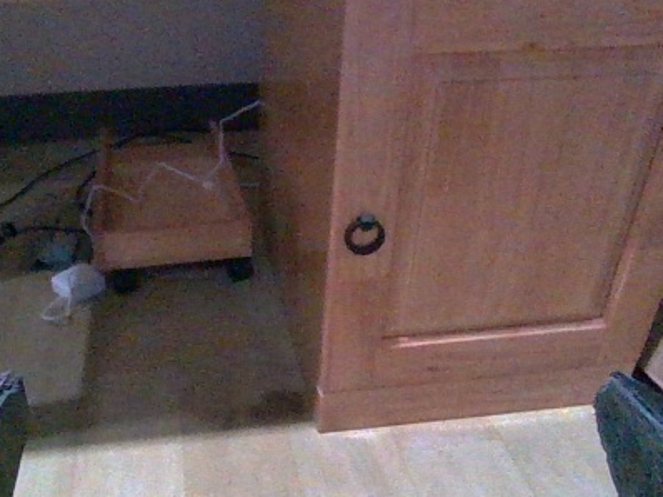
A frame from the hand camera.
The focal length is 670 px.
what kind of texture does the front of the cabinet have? wood grain with a recessed panel
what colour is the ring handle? black or very dark
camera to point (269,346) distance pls 94.3 cm
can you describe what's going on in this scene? a wooden cabinet with a dark ring pull stands on a pale floor, taking up much of the right side. to the left, in the shade, there's a low wooden tray-like cart on dark wheels, with white and black cables around it and a small white object on the floor beside it. dark gripper fingers poke in at the bottom corners.
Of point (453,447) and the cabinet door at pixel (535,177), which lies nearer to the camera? the cabinet door at pixel (535,177)
